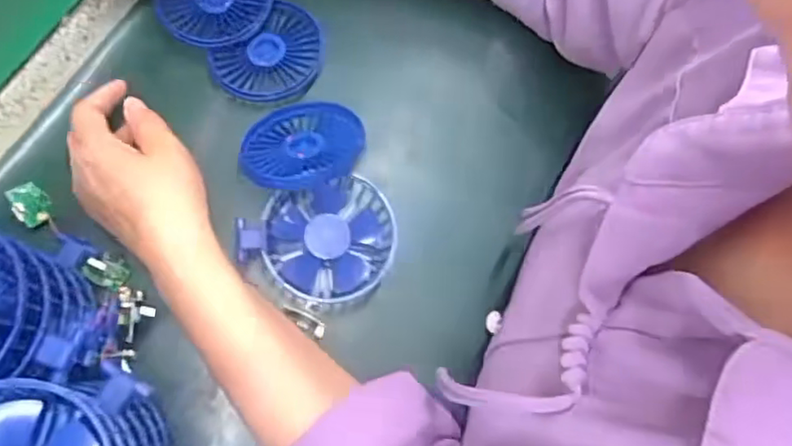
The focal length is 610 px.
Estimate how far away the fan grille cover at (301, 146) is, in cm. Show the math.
Opposite edges: (238, 162), (365, 130)
Actual size: about 9.3 cm
Size in the image = sqrt((365 - 238)^2 + (162 - 130)^2) = 131 px
Distance = focal length * actual size / size in the image = 610 * 9.3 / 131 = 43.3 cm
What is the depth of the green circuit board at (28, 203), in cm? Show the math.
Opposite edges: (20, 184), (39, 228)
Actual size: about 3.3 cm
Size in the image = sqrt((39 - 20)^2 + (228 - 184)^2) = 48 px
Distance = focal length * actual size / size in the image = 610 * 3.3 / 48 = 41.9 cm
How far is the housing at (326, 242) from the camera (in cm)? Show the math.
Opposite edges: (235, 240), (397, 240)
Actual size: about 11.3 cm
Size in the image = 397 - 235 = 162 px
Distance = focal length * actual size / size in the image = 610 * 11.3 / 162 = 42.5 cm
